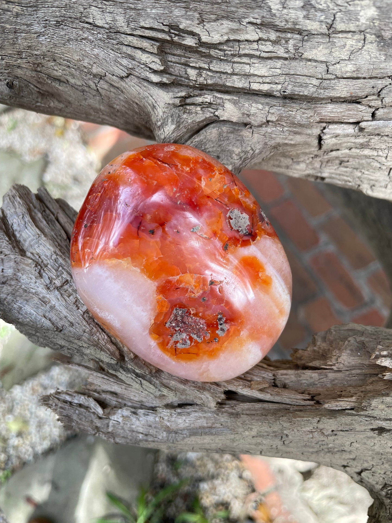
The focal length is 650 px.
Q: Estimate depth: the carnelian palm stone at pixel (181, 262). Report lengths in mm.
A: 177
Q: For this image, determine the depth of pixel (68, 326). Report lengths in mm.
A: 200
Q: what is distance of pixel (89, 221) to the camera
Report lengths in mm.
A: 180
